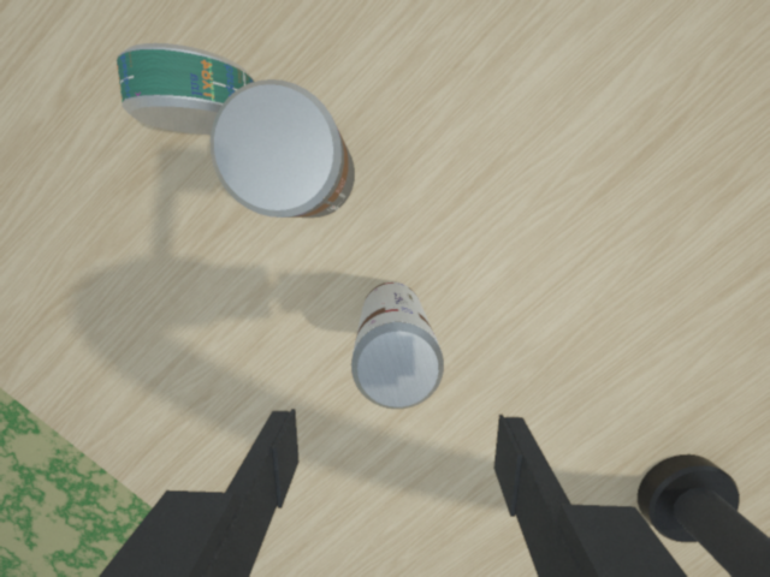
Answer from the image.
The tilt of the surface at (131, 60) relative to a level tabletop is 21 degrees.
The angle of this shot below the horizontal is 79 degrees.
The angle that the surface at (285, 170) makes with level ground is 0 degrees.
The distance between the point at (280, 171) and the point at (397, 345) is 11.7cm.
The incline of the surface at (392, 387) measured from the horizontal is 0 degrees.
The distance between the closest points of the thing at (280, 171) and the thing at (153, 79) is 1.0cm.
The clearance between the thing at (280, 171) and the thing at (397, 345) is 7.5cm.
